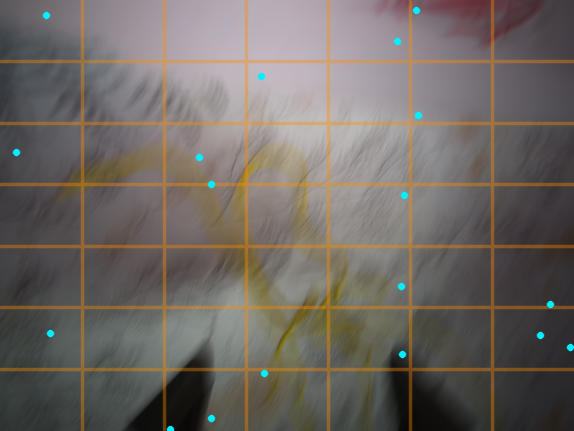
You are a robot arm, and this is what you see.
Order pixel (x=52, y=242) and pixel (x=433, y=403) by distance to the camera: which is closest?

pixel (x=433, y=403)

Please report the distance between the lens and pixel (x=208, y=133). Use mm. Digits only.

136

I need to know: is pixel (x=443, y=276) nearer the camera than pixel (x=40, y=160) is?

no

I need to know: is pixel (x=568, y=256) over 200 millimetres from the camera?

yes

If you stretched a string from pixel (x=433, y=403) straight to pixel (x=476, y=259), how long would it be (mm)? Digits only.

199

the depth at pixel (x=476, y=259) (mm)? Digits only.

208

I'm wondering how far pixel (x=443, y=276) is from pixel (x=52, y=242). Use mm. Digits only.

259

